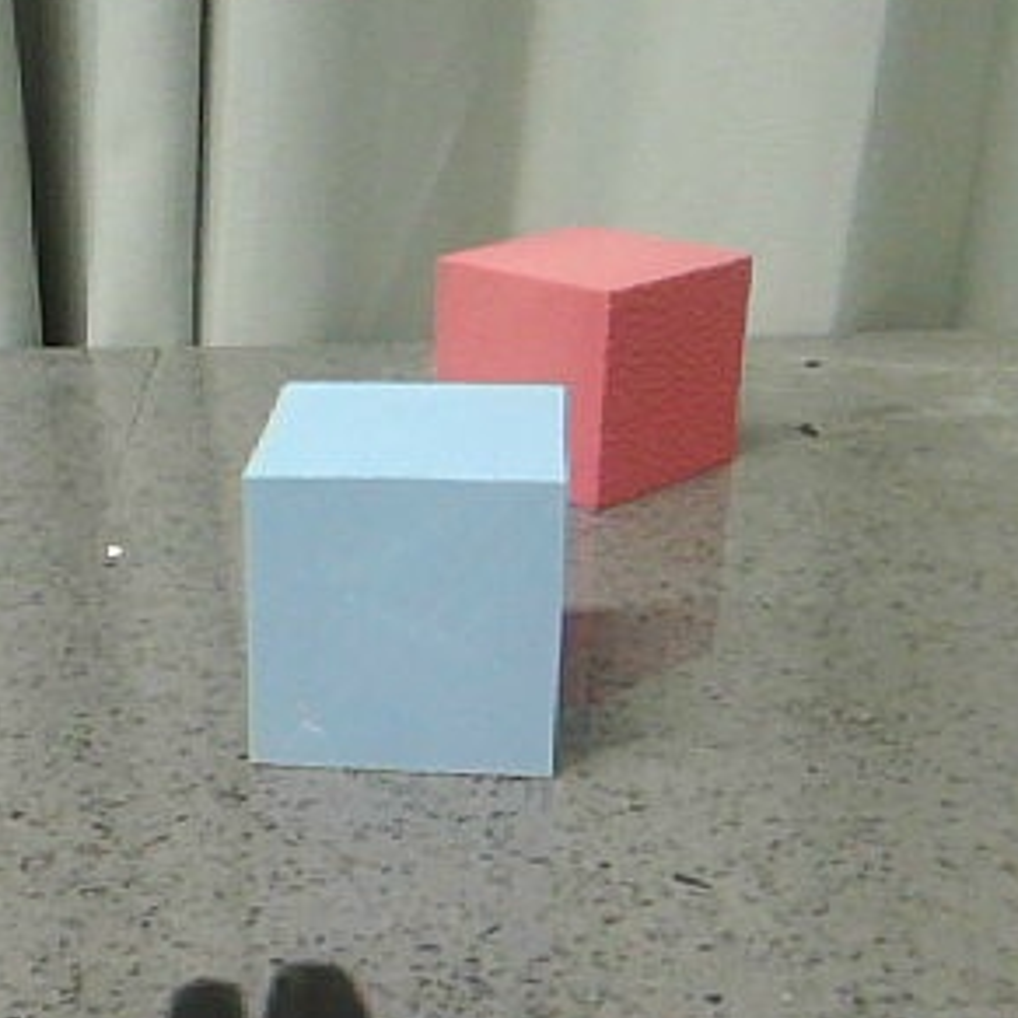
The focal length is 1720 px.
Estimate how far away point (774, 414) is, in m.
0.532
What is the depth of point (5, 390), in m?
0.581
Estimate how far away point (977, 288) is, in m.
0.646
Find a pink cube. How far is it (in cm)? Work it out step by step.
Pixel: (613, 316)
Endpoints: (435, 361), (739, 372)
Span in the image = √((739 − 435)² + (372 − 361)²) = 304 px
Real span ≈ 8.4 cm
Depth = focal length × real span ÷ span in the image = 1720 × 8.4 ÷ 304 = 47.5 cm
